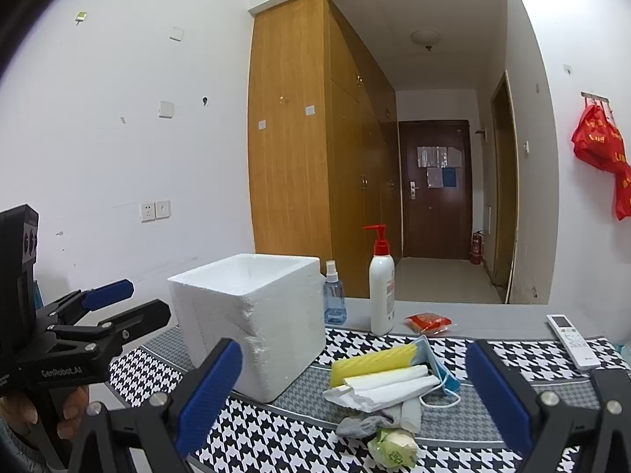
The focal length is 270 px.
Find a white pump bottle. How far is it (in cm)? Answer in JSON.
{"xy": [380, 287], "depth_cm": 46.5}
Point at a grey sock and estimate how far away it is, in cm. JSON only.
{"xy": [375, 421], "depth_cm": 23.4}
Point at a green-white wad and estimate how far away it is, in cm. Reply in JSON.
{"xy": [393, 446], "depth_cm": 19.9}
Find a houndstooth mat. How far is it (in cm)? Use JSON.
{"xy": [308, 461], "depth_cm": 22.7}
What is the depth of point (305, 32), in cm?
128.2
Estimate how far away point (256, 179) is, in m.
1.67
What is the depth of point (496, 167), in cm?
248.8
